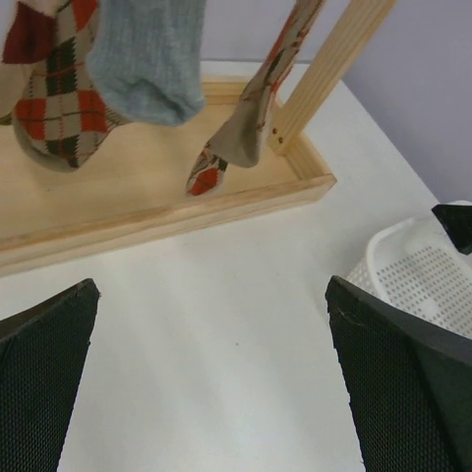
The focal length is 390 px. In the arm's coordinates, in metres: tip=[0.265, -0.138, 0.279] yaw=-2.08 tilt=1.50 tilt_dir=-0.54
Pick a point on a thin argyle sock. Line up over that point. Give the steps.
Thin argyle sock: pixel (242, 138)
Where the gripper would land: (111, 415)
Error right in the image ≈ 0.034 m
Error up in the image ≈ 0.129 m
Image right, in the arm's axes = (cos(yaw), sin(yaw)) = (cos(-2.08), sin(-2.08)) = (-0.487, -0.873)
Image up, in the arm's axes = (-sin(yaw), cos(yaw)) = (0.873, -0.487)
Move = error right * image right + error up * image up = 0.034 * (-0.487, -0.873) + 0.129 * (0.873, -0.487) = (0.096, -0.093) m
New position = tip + move = (0.265, -0.138) + (0.096, -0.093) = (0.361, -0.231) m
Length of the move = sqrt(0.096^2 + (-0.093)^2) = 0.134 m
Lined up to begin with (within 0.02 m)? 0.134 >= 0.02, so no
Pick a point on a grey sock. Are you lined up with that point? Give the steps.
Grey sock: pixel (150, 60)
Where the gripper would land: (111, 415)
Error right in the image ≈ -0.036 m, ignoring height (the point only appears right of the landing spot because of the viewpoint)
Error up in the image ≈ 0.115 m
Image right, in the arm's axes = (cos(yaw), sin(yaw)) = (cos(-2.08), sin(-2.08)) = (-0.487, -0.873)
Image up, in the arm's axes = (-sin(yaw), cos(yaw)) = (0.873, -0.487)
Move = error right * image right + error up * image up = -0.036 * (-0.487, -0.873) + 0.115 * (0.873, -0.487) = (0.118, -0.025) m
New position = tip + move = (0.265, -0.138) + (0.118, -0.025) = (0.383, -0.163) m
Length of the move = sqrt(0.118^2 + (-0.025)^2) = 0.121 m
Lined up (within 0.02 m)? 0.121 >= 0.02, so no
